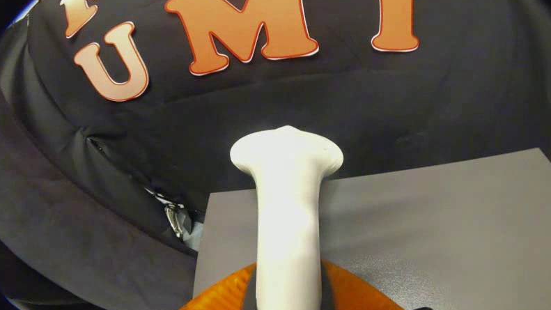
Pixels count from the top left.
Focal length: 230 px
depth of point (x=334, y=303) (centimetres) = 8
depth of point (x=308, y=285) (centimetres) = 9
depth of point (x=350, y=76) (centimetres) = 64
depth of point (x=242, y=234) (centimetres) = 22
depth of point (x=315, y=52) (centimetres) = 59
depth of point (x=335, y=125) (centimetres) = 78
